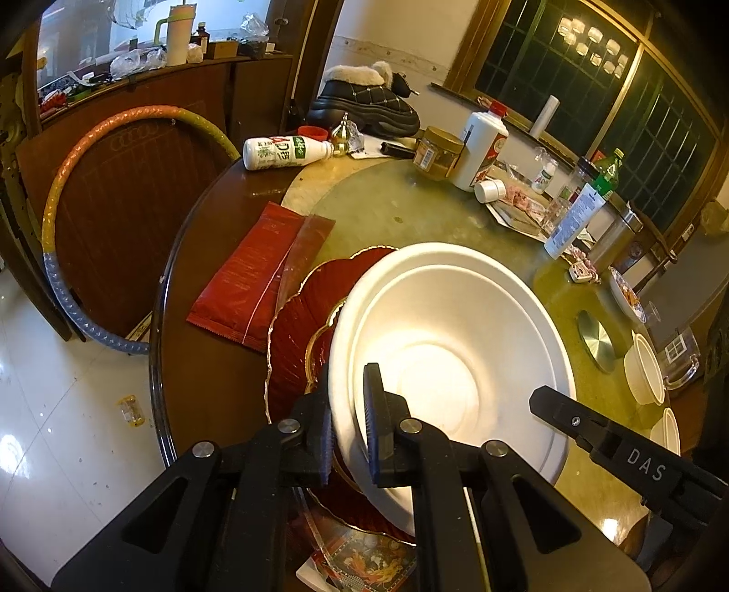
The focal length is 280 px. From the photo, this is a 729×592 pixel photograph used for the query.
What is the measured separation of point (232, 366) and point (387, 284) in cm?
14.4

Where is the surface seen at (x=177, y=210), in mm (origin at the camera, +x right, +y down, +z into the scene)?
(-697, -356, 931)

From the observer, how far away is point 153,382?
17.9 centimetres

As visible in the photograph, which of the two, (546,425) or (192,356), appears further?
(192,356)

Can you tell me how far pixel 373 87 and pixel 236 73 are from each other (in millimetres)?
799

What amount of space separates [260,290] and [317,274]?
0.086 m

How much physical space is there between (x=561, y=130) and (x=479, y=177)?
146.2 centimetres

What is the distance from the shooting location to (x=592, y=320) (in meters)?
0.353

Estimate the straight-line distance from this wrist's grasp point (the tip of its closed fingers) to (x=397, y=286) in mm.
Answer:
50

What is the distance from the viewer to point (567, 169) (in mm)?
1154

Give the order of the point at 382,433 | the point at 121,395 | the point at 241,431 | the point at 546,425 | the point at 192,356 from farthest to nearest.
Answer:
the point at 121,395
the point at 192,356
the point at 241,431
the point at 546,425
the point at 382,433

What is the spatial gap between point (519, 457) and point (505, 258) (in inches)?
15.64

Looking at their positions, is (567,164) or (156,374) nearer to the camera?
(156,374)

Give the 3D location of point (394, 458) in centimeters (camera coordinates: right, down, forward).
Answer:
(1.2, 4.5, 7.0)

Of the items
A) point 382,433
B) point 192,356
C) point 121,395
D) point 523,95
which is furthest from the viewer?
point 523,95

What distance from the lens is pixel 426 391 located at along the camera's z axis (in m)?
0.156

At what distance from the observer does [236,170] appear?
1.214 ft

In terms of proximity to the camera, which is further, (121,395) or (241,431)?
(121,395)

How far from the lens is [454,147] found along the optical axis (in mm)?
398

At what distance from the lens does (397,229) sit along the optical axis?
1.138ft

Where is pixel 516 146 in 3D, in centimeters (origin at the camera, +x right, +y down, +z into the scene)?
(96.5, -88.7, 124.7)

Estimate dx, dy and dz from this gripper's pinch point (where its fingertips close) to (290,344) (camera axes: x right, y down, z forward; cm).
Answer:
(-3.3, -1.0, 2.0)

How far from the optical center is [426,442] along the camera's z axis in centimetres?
7.1

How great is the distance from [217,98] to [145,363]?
107.1 centimetres

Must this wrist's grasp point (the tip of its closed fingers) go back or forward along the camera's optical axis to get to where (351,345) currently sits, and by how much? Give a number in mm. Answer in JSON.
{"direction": "back", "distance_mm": 23}

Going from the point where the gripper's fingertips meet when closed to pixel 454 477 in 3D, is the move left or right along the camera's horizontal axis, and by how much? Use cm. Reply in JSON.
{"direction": "right", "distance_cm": 2.6}

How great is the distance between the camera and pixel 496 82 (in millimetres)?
1139
